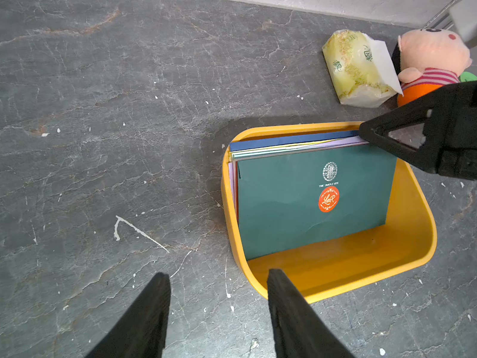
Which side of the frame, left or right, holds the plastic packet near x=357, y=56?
Right.
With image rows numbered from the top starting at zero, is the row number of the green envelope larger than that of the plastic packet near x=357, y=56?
Yes.
